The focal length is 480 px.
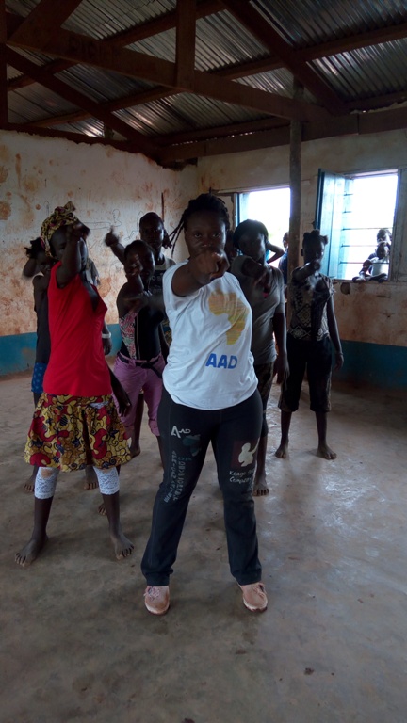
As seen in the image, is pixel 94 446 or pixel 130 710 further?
pixel 94 446

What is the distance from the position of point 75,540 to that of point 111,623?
0.60m

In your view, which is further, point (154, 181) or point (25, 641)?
point (154, 181)

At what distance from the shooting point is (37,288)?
2645 millimetres

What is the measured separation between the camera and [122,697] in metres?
1.46

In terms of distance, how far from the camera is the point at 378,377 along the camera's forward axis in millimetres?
5191

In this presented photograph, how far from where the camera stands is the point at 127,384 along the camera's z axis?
261 cm

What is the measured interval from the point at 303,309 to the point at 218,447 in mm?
1798

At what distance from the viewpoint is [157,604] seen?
1.80 meters

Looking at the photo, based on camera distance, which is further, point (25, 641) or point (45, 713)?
point (25, 641)

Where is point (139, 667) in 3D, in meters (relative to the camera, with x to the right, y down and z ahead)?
(-0.21, 0.99, 1.56)

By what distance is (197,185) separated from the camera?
700cm

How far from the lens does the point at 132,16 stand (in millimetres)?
4812

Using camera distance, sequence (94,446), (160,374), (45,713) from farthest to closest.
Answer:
(160,374)
(94,446)
(45,713)

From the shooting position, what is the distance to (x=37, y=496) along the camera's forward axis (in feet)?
6.81

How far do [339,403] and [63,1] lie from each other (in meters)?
3.82

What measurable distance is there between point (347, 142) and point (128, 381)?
13.2 feet

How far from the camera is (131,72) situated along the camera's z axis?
11.9ft

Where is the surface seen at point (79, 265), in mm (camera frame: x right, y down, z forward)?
(-465, -362, 1812)

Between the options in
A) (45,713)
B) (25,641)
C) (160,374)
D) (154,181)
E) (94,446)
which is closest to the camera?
(45,713)

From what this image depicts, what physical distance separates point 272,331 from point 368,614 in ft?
4.54

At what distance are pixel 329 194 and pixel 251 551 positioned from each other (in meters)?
4.35

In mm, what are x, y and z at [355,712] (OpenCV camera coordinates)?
(446, 1029, 1415)
